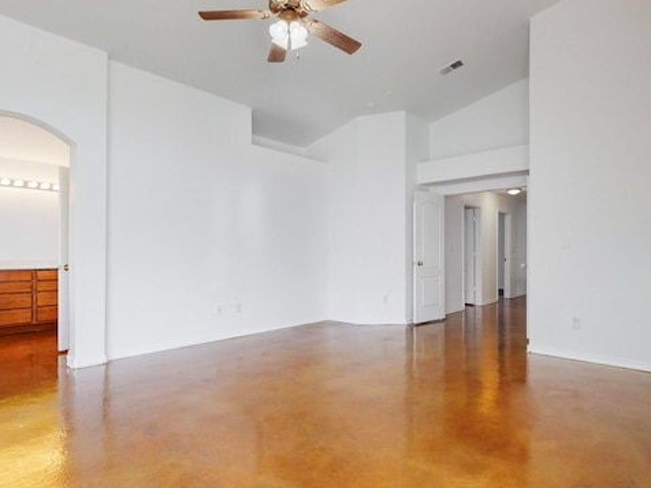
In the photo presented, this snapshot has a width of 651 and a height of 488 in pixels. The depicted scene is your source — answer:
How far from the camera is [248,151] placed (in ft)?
18.7

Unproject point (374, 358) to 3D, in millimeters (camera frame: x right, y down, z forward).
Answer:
(548, 1280, 4357)

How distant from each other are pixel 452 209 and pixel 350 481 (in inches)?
260

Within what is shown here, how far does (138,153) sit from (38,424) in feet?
9.71

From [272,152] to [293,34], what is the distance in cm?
312

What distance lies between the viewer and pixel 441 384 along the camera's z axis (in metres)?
3.46

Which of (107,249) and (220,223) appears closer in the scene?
(107,249)

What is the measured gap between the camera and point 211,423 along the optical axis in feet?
9.02

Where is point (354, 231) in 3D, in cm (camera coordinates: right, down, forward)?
(51, -21, 666)

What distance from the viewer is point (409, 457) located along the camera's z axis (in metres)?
2.23

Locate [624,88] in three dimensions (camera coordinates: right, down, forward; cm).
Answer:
(310, -161, 400)

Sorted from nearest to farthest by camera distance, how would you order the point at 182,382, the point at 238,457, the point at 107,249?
the point at 238,457, the point at 182,382, the point at 107,249

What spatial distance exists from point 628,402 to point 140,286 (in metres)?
4.87

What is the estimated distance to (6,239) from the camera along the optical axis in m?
6.13

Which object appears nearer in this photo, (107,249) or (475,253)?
(107,249)

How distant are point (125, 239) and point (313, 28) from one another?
10.1 ft

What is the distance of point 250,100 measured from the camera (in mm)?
5554

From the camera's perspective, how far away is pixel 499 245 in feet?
33.4

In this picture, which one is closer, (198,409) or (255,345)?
(198,409)

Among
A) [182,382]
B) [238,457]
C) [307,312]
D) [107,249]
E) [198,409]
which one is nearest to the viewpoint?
[238,457]

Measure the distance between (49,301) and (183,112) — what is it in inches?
141

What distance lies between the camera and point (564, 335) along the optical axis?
14.3 ft

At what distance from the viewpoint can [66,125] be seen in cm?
401
